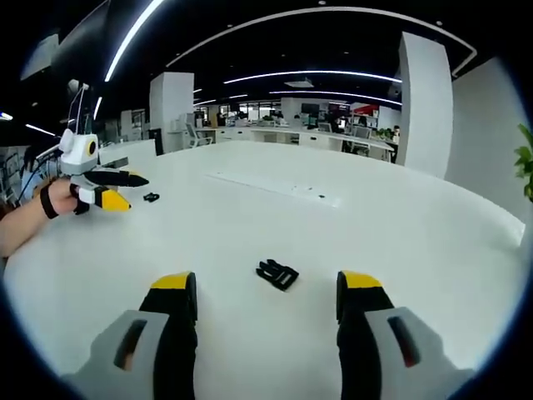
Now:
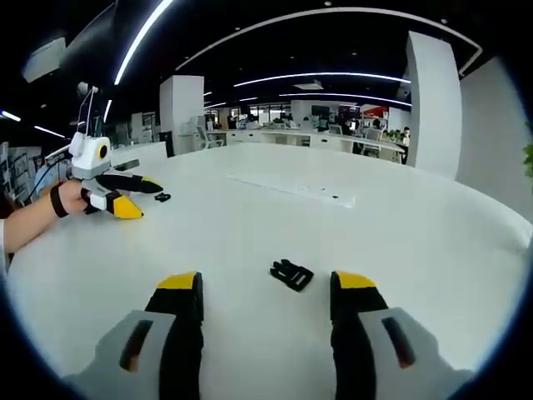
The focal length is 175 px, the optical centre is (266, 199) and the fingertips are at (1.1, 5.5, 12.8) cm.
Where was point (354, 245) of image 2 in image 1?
[340, 245]
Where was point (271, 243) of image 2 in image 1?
[258, 244]
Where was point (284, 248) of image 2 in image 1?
[270, 249]
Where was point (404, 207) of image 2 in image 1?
[392, 206]
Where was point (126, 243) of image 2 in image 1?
[117, 244]
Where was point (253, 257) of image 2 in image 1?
[240, 257]
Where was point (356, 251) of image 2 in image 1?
[343, 250]
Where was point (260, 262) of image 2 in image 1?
[246, 262]
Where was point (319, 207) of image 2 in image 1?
[306, 206]
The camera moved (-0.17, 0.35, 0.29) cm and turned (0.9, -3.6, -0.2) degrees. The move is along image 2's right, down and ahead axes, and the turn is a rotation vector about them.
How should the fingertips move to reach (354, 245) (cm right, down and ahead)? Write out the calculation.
Match in image 1: (340, 245)
Lens distortion: too large to triangulate
Depth by eye ≈ 15.9 cm
Right of the camera ≈ 9.1 cm
Down from the camera ≈ 4.8 cm
Offset = (right, down, depth) - fingertips = (9.1, 4.8, 15.9) - (1.1, 5.5, 12.8) = (8.0, -0.7, 3.1) cm
Would the fingertips close on that exact spot? no
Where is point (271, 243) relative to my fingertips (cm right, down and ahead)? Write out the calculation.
Match in image 1: (258, 244)
Lens distortion: small
Without the rotation = (258, 244) rotated by (-0.9, 3.6, 0.2) degrees = (269, 247)
Parallax in y = 247 - 243 = 4 px, too small to triangulate
Depth by eye ≈ 16.9 cm
Right of the camera ≈ 0.6 cm
Down from the camera ≈ 4.4 cm
Offset = (right, down, depth) - fingertips = (0.6, 4.4, 16.9) - (1.1, 5.5, 12.8) = (-0.5, -1.1, 4.1) cm
Would the fingertips close on that exact spot? no
